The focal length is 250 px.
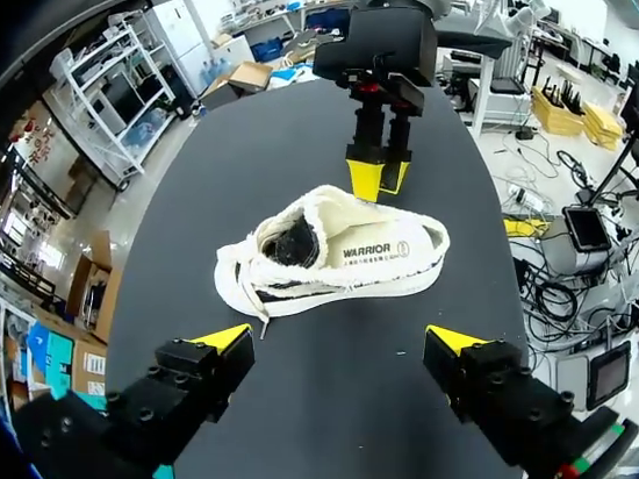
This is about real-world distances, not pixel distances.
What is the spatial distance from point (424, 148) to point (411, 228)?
0.183m

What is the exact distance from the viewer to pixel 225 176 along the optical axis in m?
0.435

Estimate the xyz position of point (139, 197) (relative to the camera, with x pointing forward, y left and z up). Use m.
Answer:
(2.072, 1.917, 0.449)

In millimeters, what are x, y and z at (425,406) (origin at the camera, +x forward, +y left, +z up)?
(183, -100, -164)

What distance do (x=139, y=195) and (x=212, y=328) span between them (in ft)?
8.541

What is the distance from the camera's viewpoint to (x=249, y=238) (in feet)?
0.774

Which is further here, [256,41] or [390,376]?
[256,41]

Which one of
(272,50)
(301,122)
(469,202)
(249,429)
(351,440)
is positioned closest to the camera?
(351,440)

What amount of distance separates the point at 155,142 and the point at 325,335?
364.3 cm

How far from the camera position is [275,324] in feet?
0.883

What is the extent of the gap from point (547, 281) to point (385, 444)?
101.0cm

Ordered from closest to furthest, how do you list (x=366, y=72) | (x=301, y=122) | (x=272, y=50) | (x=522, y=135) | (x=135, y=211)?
1. (x=366, y=72)
2. (x=301, y=122)
3. (x=522, y=135)
4. (x=135, y=211)
5. (x=272, y=50)

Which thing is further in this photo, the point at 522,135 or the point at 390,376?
the point at 522,135

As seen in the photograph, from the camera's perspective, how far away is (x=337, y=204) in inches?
8.58

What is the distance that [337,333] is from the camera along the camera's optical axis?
24.6 cm

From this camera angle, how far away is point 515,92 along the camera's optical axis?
1014 mm

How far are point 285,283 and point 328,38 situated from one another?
4.449 feet

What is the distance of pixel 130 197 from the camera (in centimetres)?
216.5

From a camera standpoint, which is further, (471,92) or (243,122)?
(471,92)

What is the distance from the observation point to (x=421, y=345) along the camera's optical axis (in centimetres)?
21.5

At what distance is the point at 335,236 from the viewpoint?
0.865 feet

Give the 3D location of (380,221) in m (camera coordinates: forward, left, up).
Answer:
(0.244, -0.062, 0.019)

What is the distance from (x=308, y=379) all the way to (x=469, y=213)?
10.86 inches
